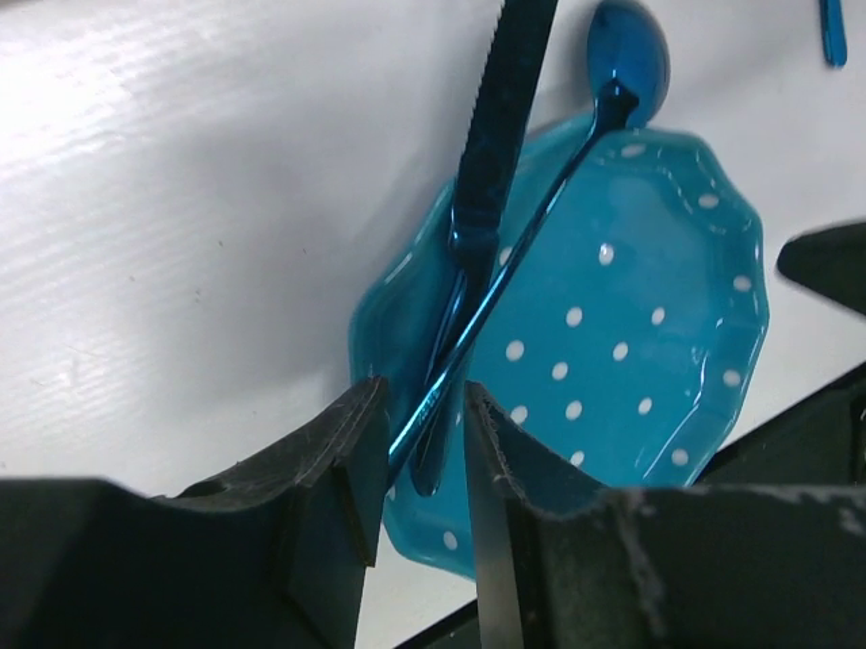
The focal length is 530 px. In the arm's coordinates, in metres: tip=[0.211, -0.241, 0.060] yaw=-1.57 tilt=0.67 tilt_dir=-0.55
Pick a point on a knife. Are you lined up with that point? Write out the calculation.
Knife: at (516, 57)
Where the gripper would land if lowered vertically: (373, 340)
Error right in the image ≈ 0.046 m
Error up in the image ≈ 0.092 m
Image right, in the arm's axes = (cos(yaw), sin(yaw)) = (cos(-1.57), sin(-1.57)) = (0.001, -1.000)
Image up, in the arm's axes = (-sin(yaw), cos(yaw)) = (1.000, 0.001)
Move = error right * image right + error up * image up = 0.046 * (0.001, -1.000) + 0.092 * (1.000, 0.001) = (0.092, -0.046) m
New position = tip + move = (0.211, -0.241) + (0.092, -0.046) = (0.303, -0.287) m
Length of the move = sqrt(0.092^2 + (-0.046)^2) = 0.103 m
Lined up (within 0.02 m)? 0.103 >= 0.02, so no
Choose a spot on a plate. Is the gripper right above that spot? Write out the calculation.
Plate: at (617, 348)
Where the gripper would land if lowered vertically: (373, 340)
Error right in the image ≈ 0.113 m
Error up in the image ≈ -0.019 m
Image right, in the arm's axes = (cos(yaw), sin(yaw)) = (cos(-1.57), sin(-1.57)) = (0.001, -1.000)
Image up, in the arm's axes = (-sin(yaw), cos(yaw)) = (1.000, 0.001)
Move = error right * image right + error up * image up = 0.113 * (0.001, -1.000) + (-0.019) * (1.000, 0.001) = (-0.019, -0.113) m
New position = tip + move = (0.211, -0.241) + (-0.019, -0.113) = (0.192, -0.354) m
Length of the move = sqrt((-0.019)^2 + (-0.113)^2) = 0.115 m
Lined up (within 0.02 m)? 0.115 >= 0.02, so no
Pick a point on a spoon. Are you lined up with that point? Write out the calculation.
Spoon: at (627, 50)
Where the gripper would land if lowered vertically: (373, 340)
Error right in the image ≈ 0.096 m
Error up in the image ≈ 0.099 m
Image right, in the arm's axes = (cos(yaw), sin(yaw)) = (cos(-1.57), sin(-1.57)) = (0.001, -1.000)
Image up, in the arm's axes = (-sin(yaw), cos(yaw)) = (1.000, 0.001)
Move = error right * image right + error up * image up = 0.096 * (0.001, -1.000) + 0.099 * (1.000, 0.001) = (0.099, -0.096) m
New position = tip + move = (0.211, -0.241) + (0.099, -0.096) = (0.310, -0.337) m
Length of the move = sqrt(0.099^2 + (-0.096)^2) = 0.138 m
Lined up (within 0.02 m)? 0.138 >= 0.02, so no
